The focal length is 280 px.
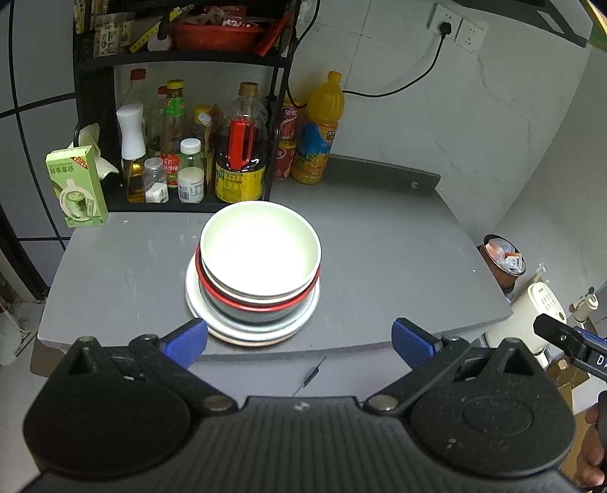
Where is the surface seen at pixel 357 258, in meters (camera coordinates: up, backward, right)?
(-0.008, -0.545, 0.111)

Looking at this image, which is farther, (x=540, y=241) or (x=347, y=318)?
(x=540, y=241)

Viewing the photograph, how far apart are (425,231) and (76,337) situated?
761mm

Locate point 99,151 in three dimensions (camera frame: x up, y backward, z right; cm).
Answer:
(22.5, -47.5, -43.6)

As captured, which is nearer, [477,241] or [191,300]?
[191,300]

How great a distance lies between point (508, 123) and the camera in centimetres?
68.7

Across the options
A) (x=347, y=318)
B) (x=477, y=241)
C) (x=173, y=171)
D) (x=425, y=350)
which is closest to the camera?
(x=425, y=350)

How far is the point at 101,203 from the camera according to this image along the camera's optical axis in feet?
1.448

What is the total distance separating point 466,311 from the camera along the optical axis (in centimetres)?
51.6

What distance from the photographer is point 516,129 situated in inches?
27.75

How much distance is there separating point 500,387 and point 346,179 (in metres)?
0.732

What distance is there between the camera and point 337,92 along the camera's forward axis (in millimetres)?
523

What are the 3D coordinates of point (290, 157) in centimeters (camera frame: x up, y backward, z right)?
(22.7, -63.6, -2.1)

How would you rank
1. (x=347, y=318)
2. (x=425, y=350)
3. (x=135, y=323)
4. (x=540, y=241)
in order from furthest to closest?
(x=540, y=241) → (x=347, y=318) → (x=135, y=323) → (x=425, y=350)

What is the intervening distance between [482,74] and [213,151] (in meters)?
0.755

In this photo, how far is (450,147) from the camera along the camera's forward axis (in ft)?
2.458

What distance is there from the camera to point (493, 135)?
723 mm

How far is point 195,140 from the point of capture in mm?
466

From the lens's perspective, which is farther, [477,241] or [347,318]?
[477,241]

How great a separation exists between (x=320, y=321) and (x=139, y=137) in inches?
17.85

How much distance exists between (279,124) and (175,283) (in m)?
0.317

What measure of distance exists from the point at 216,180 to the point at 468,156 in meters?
0.788

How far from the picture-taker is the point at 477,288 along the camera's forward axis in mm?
571
